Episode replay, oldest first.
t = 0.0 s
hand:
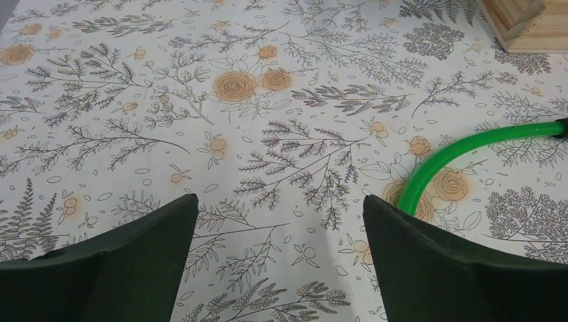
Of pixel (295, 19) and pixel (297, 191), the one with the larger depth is pixel (295, 19).
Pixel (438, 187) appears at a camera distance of 227 millimeters.
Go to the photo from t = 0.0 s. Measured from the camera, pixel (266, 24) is 316 millimeters away.
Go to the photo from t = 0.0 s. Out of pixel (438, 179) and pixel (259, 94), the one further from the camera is pixel (259, 94).
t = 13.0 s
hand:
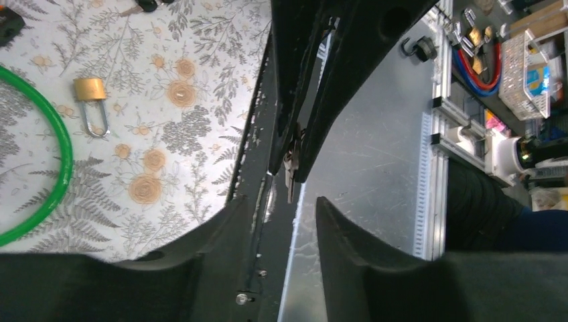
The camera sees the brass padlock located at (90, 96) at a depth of 350 millimeters.
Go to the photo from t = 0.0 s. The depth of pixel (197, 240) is 203 millimeters.
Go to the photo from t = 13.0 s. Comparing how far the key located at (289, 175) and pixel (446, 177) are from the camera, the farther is pixel (446, 177).
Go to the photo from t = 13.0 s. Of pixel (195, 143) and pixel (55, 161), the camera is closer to pixel (55, 161).
